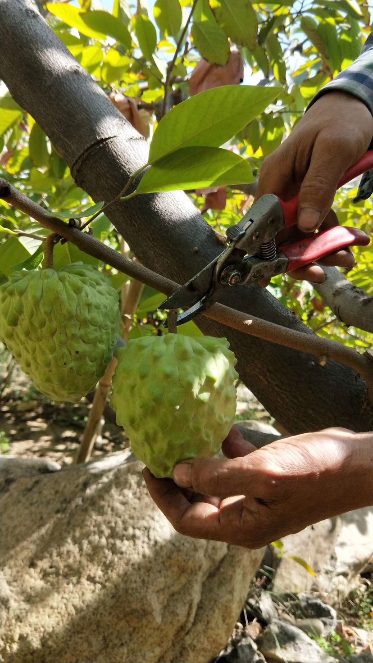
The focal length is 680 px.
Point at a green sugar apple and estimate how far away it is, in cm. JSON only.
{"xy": [175, 397], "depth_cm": 48.2}
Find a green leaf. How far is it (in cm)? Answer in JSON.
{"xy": [209, 118], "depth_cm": 48.3}
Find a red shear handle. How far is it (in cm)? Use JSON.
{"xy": [322, 245], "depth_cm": 64.3}
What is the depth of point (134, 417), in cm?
49.6
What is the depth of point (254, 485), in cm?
47.1
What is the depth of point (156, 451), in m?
0.49
